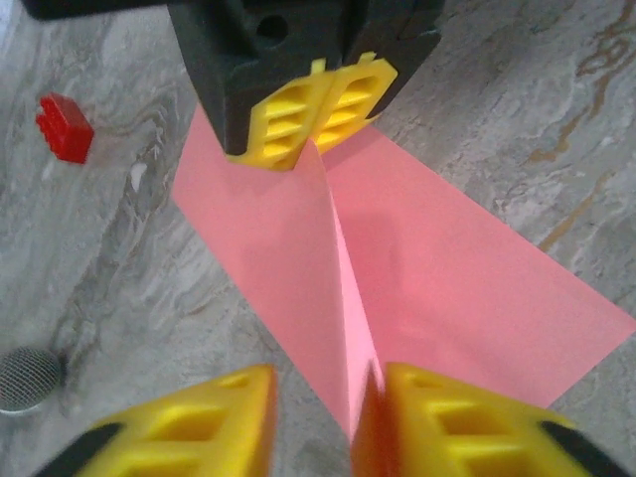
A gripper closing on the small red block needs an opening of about 3.7 cm.
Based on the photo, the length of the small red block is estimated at 6.6 cm.
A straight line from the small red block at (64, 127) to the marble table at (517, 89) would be 32.3 cm long.
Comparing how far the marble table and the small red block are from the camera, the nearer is the marble table.
